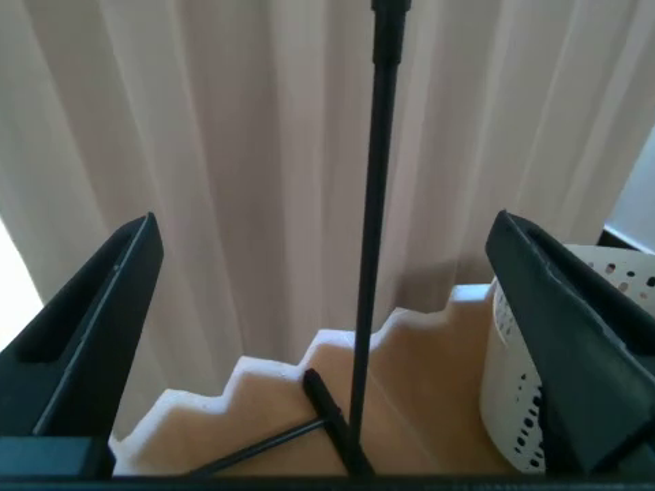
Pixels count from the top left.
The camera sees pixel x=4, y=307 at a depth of 90.6 cm.
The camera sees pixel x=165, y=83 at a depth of 59.0 cm.
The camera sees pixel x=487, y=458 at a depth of 85.7 cm.
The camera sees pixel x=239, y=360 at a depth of 100.3 cm.
